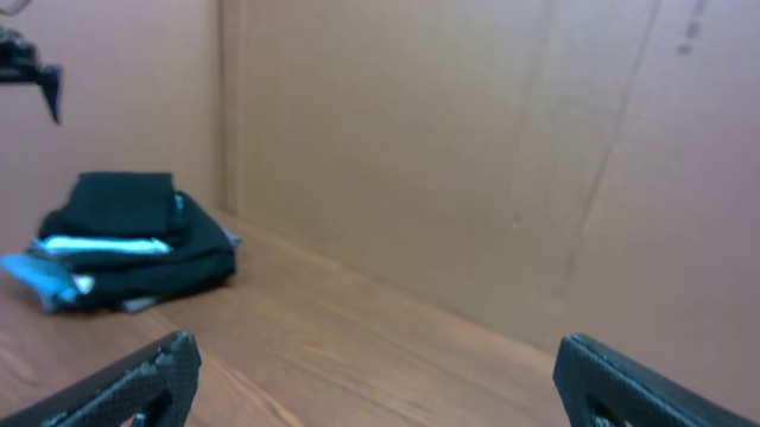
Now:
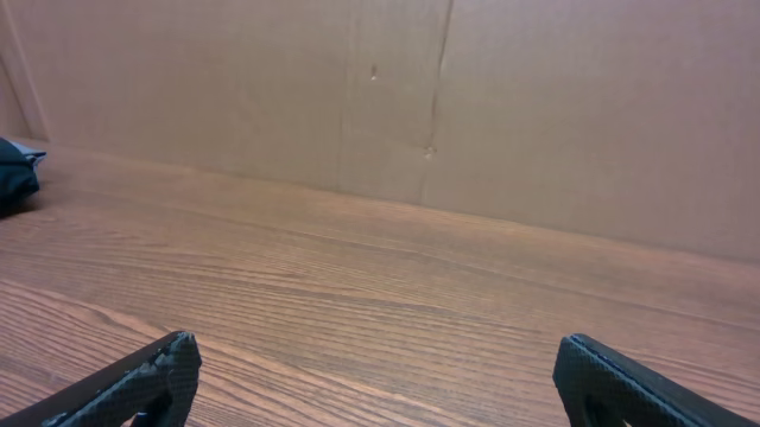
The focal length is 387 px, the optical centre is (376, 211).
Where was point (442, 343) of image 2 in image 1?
out of view
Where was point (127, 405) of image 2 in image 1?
on the gripper
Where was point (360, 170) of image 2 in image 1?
[487, 301]
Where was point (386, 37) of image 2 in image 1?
[532, 194]
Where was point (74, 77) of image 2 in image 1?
[269, 177]
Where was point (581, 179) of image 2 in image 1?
[735, 371]
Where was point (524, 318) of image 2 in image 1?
out of view
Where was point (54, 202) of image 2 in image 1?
[241, 281]
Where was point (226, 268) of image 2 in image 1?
[364, 383]
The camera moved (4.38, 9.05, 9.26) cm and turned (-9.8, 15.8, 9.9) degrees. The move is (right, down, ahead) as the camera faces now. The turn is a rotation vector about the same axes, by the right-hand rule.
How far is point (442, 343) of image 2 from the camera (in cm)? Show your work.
Same point in image 1: out of view, so can't triangulate
Depth ≈ 36.1 cm
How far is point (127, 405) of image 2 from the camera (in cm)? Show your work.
Same point in image 1: it moves with the camera, so can't triangulate
Depth ≈ 6.9 cm
